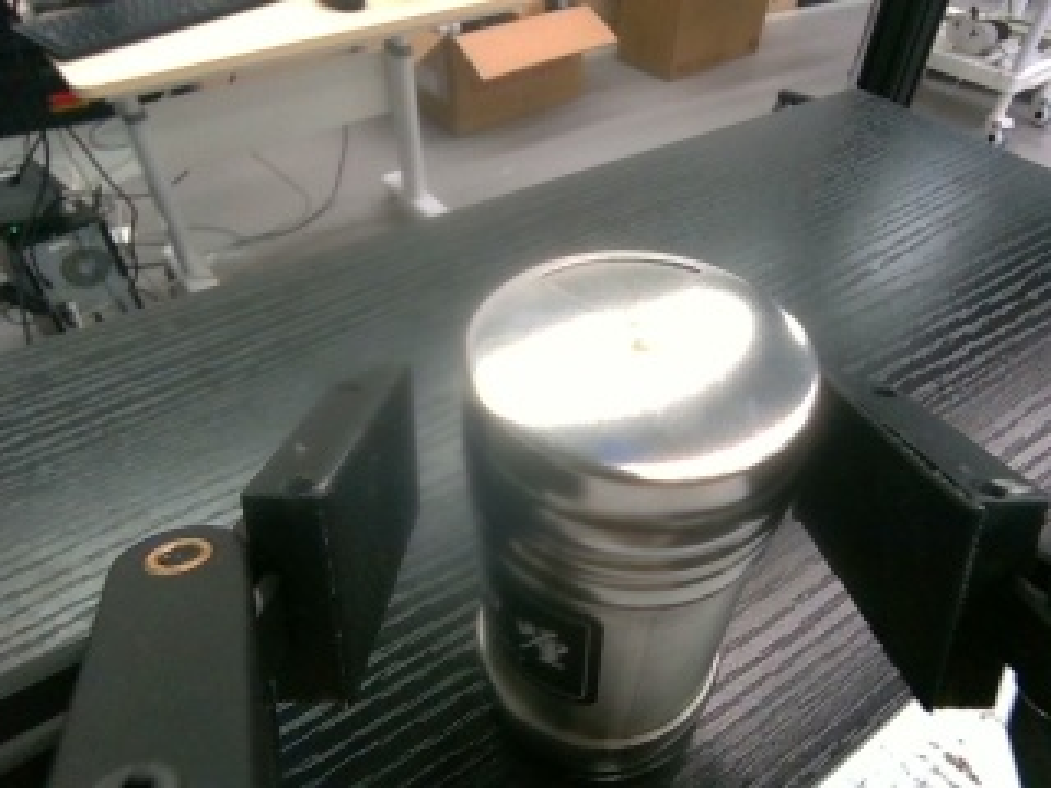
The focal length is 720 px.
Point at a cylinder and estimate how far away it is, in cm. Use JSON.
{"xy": [642, 369], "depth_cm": 6.7}
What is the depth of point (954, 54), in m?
2.349
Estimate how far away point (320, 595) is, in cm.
7.2
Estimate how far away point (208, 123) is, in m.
1.463
